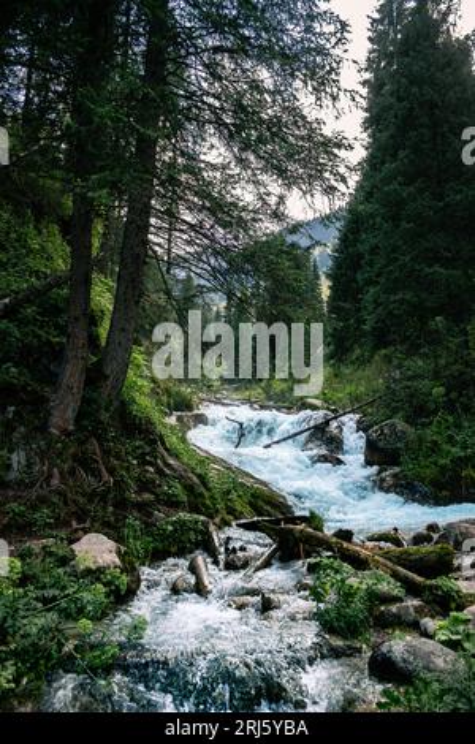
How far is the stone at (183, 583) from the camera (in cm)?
673.0
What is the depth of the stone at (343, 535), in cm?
838.3
